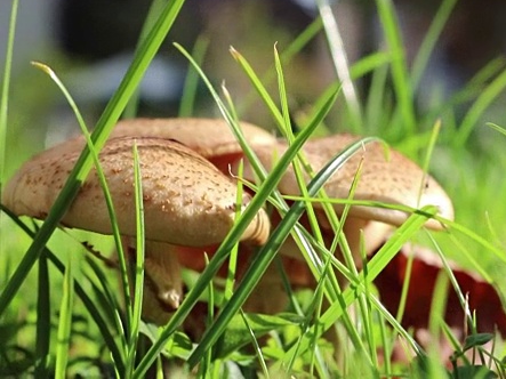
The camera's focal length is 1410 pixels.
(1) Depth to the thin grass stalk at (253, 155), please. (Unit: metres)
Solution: 0.319 m.
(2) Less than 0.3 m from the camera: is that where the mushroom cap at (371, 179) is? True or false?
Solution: False.
